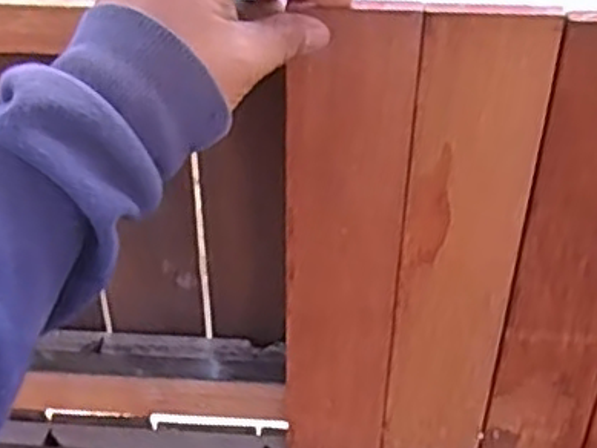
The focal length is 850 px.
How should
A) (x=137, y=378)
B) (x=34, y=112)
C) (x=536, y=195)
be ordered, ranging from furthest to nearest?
(x=137, y=378), (x=536, y=195), (x=34, y=112)

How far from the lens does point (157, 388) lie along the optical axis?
0.599 meters

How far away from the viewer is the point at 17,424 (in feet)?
2.014

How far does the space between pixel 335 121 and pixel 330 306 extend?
5.02 inches

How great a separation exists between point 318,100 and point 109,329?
28.8 cm

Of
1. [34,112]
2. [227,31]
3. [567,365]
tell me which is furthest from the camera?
[567,365]

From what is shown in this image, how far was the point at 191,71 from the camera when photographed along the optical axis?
13.81 inches

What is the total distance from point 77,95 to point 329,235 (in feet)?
0.663

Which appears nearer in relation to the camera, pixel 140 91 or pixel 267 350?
pixel 140 91

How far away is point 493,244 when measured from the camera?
485 millimetres

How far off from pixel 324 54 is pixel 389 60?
3.2 cm

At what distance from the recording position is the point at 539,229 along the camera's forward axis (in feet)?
1.566

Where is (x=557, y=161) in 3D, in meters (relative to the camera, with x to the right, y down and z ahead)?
(0.136, -0.033, 0.451)

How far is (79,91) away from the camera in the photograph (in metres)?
0.326

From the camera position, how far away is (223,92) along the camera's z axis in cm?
36.4

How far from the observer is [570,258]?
1.602 ft

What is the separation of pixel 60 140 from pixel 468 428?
37.2 centimetres

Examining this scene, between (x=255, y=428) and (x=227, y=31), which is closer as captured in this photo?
(x=227, y=31)

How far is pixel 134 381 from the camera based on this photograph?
599 mm

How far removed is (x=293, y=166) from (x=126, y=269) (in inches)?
7.99

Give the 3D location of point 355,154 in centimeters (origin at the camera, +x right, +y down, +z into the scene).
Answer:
(3.0, -3.7, 45.6)

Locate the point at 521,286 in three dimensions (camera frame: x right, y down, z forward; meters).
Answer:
(0.130, 0.036, 0.503)

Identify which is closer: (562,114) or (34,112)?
(34,112)
